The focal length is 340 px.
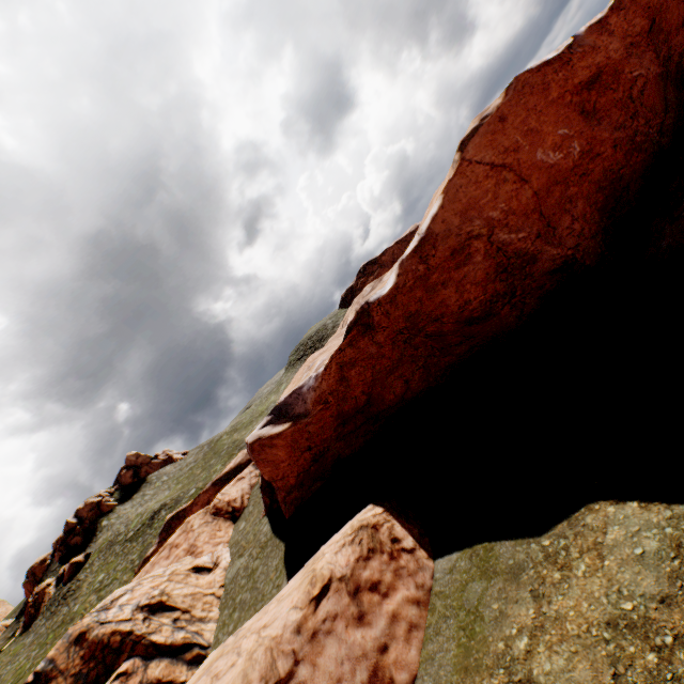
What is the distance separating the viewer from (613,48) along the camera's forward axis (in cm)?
1641

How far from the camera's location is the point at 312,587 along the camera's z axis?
1155 centimetres

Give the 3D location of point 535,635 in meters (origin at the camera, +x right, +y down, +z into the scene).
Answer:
(4.46, 6.75, 7.86)

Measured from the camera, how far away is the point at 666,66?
58.2 ft

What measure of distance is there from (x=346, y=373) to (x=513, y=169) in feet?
40.1

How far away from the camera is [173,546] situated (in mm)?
28156

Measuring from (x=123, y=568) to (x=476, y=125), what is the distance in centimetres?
5537

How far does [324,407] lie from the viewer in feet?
62.0

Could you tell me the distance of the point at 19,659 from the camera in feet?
129

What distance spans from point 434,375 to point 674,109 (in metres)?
18.3

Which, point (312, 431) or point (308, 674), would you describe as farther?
point (312, 431)

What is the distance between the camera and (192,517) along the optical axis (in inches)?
1169

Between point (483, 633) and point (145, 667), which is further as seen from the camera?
point (145, 667)

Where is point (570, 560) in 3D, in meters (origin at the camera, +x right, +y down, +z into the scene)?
(5.64, 5.40, 8.45)

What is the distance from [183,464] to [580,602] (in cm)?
6914

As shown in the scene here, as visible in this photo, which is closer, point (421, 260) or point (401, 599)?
point (401, 599)

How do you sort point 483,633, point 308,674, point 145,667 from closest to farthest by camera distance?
1. point 483,633
2. point 308,674
3. point 145,667

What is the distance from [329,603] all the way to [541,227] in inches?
669

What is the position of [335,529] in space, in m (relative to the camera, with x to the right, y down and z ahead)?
(-0.35, 9.40, 17.14)

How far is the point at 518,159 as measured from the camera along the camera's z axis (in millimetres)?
15078

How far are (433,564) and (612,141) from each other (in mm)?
19707

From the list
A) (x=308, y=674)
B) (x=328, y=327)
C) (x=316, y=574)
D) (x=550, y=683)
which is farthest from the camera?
(x=328, y=327)

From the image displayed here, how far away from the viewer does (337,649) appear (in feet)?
32.7
